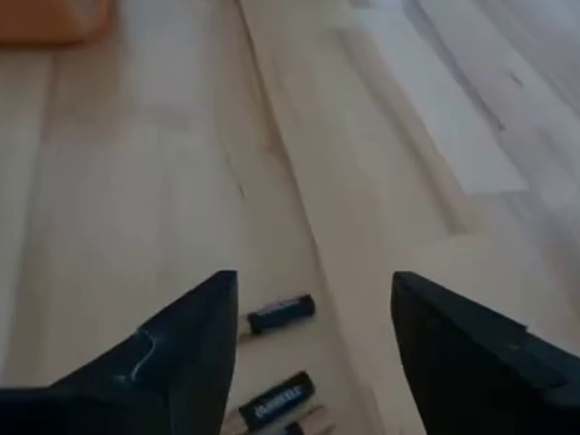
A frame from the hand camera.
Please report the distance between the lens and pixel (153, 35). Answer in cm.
33.5 centimetres
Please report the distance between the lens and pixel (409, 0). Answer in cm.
40.8 centimetres
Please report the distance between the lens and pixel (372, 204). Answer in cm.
25.8 centimetres
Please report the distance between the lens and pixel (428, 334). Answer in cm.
8.7 centimetres
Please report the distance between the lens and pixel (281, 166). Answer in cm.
26.8 centimetres
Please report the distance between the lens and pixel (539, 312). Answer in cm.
22.8 centimetres
